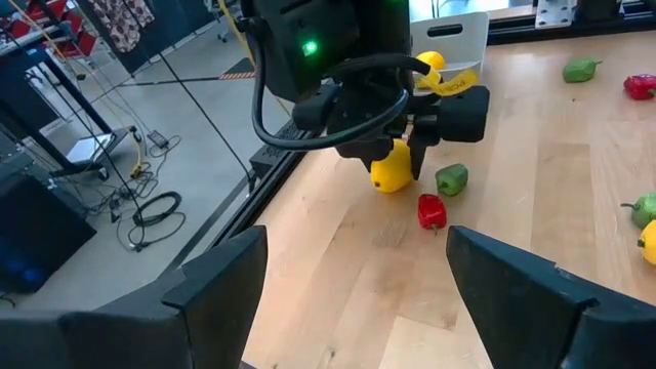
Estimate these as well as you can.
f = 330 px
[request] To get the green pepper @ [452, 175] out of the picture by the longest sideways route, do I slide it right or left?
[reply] left
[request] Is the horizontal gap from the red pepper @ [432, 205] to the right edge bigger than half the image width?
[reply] no
